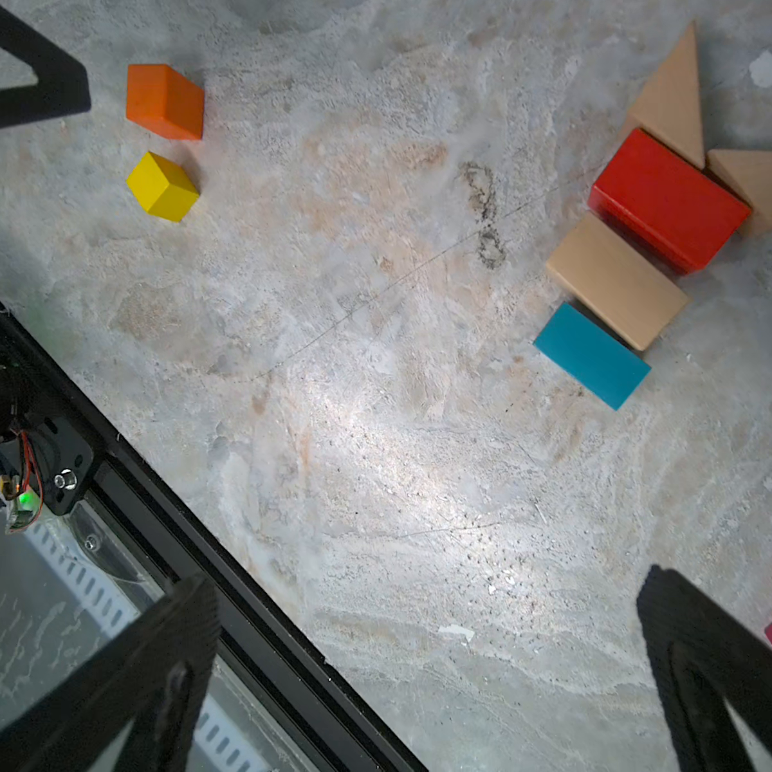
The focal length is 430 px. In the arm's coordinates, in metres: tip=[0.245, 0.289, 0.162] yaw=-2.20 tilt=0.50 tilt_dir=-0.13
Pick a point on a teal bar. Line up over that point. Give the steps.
Teal bar: pixel (590, 353)
Spot straight below the gripper: (494, 469)
Gap right in the image ≈ 0.047 m
Gap up in the image ≈ 0.061 m
Image right, in the arm's axes = (cos(yaw), sin(yaw)) = (cos(-2.20), sin(-2.20)) = (-0.589, -0.808)
Image up, in the arm's axes = (-sin(yaw), cos(yaw)) = (0.808, -0.589)
Move = gap right * image right + gap up * image up = 0.047 * (-0.589, -0.808) + 0.061 * (0.808, -0.589) = (0.022, -0.074) m
Target = tip + move = (0.245, 0.289) + (0.022, -0.074) = (0.267, 0.215) m
Length of the move = sqrt(0.022^2 + (-0.074)^2) = 0.077 m
Already lined up (within 0.02 m)? 0.077 >= 0.02, so no
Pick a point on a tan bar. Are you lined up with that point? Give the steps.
Tan bar: pixel (614, 281)
Spot straight below the gripper: (494, 469)
Gap right in the image ≈ 0.057 m
Gap up in the image ≈ 0.091 m
Image right, in the arm's axes = (cos(yaw), sin(yaw)) = (cos(-2.20), sin(-2.20)) = (-0.589, -0.808)
Image up, in the arm's axes = (-sin(yaw), cos(yaw)) = (0.808, -0.589)
Move = gap right * image right + gap up * image up = 0.057 * (-0.589, -0.808) + 0.091 * (0.808, -0.589) = (0.040, -0.100) m
Target = tip + move = (0.245, 0.289) + (0.040, -0.100) = (0.285, 0.189) m
Length of the move = sqrt(0.040^2 + (-0.100)^2) = 0.108 m
Lined up (within 0.02 m)? 0.108 >= 0.02, so no
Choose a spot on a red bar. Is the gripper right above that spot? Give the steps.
Red bar: pixel (668, 197)
Spot straight below the gripper: (494, 469)
Gap right in the image ≈ 0.078 m
Gap up in the image ≈ 0.125 m
Image right, in the arm's axes = (cos(yaw), sin(yaw)) = (cos(-2.20), sin(-2.20)) = (-0.589, -0.808)
Image up, in the arm's axes = (-sin(yaw), cos(yaw)) = (0.808, -0.589)
Move = gap right * image right + gap up * image up = 0.078 * (-0.589, -0.808) + 0.125 * (0.808, -0.589) = (0.055, -0.137) m
Target = tip + move = (0.245, 0.289) + (0.055, -0.137) = (0.300, 0.152) m
Length of the move = sqrt(0.055^2 + (-0.137)^2) = 0.148 m
Lined up (within 0.02 m)? 0.148 >= 0.02, so no
